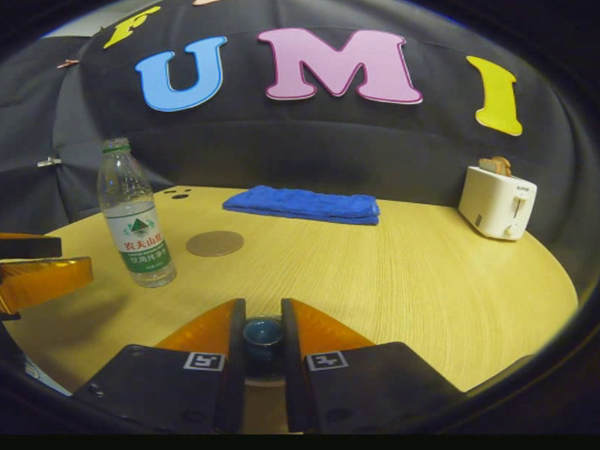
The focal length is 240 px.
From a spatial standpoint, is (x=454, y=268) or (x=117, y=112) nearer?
(x=454, y=268)

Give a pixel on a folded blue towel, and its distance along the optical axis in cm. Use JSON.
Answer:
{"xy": [304, 206], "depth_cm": 53.7}

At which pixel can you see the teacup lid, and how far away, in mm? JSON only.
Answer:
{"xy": [262, 333], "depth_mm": 106}

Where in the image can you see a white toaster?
[496,201]

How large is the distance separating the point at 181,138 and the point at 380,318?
730 millimetres

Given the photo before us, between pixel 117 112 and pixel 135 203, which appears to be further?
pixel 117 112

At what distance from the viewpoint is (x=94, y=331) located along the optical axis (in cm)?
16.2

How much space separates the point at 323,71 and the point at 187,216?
54.0cm

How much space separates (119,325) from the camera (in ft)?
0.612

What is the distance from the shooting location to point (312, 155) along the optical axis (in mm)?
595

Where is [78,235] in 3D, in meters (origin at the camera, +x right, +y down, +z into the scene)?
(-0.545, 0.038, 0.378)

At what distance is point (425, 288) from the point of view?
28.7cm

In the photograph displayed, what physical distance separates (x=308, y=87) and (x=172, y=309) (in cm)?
59.5

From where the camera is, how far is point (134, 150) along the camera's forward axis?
64.9 centimetres

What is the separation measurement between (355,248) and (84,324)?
44.0cm

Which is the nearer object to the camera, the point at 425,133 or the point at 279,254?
the point at 279,254

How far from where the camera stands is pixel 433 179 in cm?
56.8

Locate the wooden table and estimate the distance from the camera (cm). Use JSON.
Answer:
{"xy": [413, 278], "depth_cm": 31.2}

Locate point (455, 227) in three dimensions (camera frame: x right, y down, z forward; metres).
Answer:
(0.386, 0.011, 0.477)

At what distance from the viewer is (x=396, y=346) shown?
0.254 ft

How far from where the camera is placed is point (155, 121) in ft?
1.885

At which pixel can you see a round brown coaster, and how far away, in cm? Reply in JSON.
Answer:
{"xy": [215, 243], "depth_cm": 39.9}
